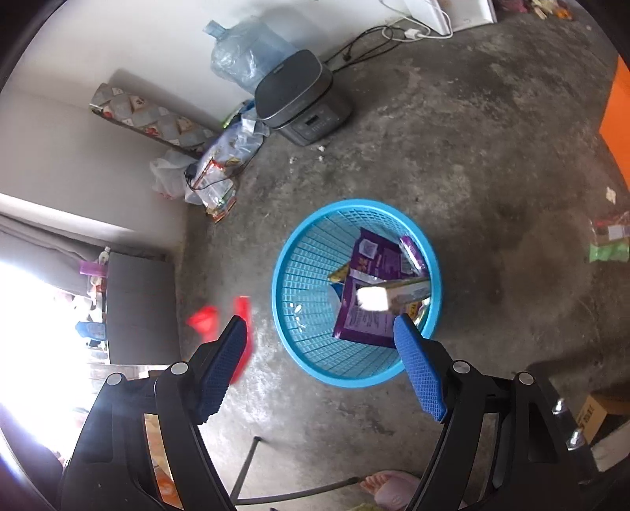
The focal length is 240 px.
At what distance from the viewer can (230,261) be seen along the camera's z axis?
0.817 m

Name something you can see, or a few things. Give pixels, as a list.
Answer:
- boxy gold pack (393, 295)

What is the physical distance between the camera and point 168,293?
106.1 centimetres

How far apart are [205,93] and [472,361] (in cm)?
139.1

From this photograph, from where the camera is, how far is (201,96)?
2.839 ft

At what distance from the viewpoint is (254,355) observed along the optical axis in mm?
678

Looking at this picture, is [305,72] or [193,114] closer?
[305,72]

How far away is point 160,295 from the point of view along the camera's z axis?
1.020m

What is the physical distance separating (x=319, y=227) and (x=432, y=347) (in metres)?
0.302

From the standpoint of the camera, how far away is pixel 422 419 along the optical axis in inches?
15.11

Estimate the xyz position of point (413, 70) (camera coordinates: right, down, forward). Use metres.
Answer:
(0.274, -0.569, 0.524)

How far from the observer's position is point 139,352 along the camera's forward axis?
2.680 feet

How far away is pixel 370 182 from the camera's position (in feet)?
1.819

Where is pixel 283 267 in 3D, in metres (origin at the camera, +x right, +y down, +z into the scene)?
(-0.060, 0.012, 0.373)

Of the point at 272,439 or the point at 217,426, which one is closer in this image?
the point at 272,439

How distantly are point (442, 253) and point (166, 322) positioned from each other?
3.955 ft

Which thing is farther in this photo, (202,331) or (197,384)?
(202,331)

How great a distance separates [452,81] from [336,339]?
0.705 meters
